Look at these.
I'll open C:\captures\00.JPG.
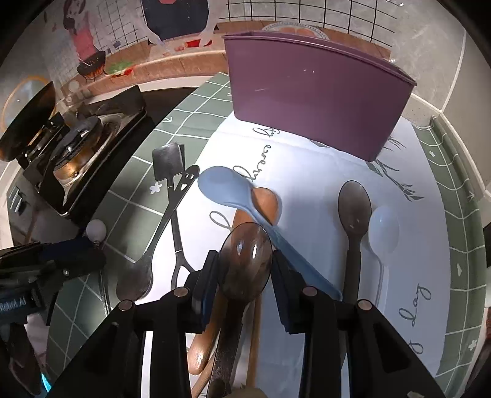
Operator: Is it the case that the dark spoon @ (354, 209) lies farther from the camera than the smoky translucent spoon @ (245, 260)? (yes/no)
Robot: Yes.
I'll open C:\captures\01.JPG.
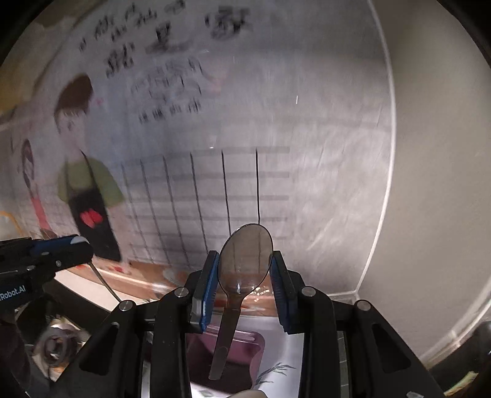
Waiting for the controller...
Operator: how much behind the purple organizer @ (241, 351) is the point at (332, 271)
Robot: 8.7 centimetres.
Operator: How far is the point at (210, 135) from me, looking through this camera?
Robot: 21.2 centimetres.
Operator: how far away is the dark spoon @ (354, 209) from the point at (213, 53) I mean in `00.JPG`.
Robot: 35.8 centimetres.
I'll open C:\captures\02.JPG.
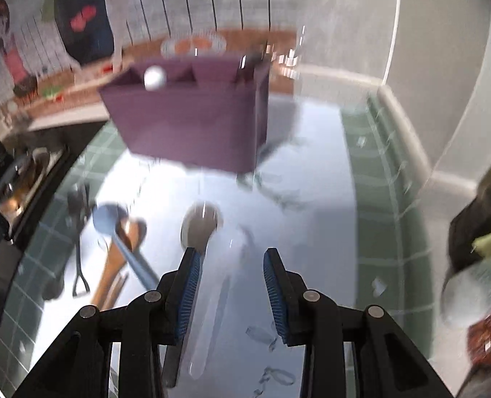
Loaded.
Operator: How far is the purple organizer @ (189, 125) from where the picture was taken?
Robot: 19.7 centimetres.
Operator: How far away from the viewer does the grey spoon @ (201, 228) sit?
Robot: 20.3 centimetres.
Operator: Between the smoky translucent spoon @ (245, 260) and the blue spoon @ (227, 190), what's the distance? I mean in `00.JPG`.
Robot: 6.3 centimetres.
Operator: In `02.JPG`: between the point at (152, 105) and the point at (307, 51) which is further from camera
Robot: The point at (307, 51).
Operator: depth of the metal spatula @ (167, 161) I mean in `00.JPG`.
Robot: 18.0 centimetres.
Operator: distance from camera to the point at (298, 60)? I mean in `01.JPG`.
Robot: 16.0 centimetres.
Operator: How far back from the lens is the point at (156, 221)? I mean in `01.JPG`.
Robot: 27.7 centimetres.
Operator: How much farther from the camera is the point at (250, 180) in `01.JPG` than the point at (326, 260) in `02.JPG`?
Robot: 5.1 centimetres.
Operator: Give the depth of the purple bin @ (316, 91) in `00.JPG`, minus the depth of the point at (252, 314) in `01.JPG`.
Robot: -18.8 centimetres.
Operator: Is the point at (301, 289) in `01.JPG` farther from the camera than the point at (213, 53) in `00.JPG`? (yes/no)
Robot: No.
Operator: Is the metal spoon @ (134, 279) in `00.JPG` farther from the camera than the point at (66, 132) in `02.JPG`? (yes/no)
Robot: No.
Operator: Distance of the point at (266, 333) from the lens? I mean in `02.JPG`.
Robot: 14.7 centimetres.
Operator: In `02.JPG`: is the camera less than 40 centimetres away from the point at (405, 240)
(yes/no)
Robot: Yes.
